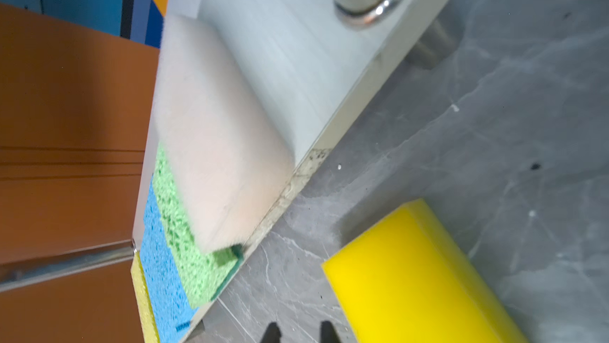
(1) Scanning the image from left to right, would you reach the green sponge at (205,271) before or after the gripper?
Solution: before
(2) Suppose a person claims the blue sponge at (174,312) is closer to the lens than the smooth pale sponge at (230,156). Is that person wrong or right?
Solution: wrong
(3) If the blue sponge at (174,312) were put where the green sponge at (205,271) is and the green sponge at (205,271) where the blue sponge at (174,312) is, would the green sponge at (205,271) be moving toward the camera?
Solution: no
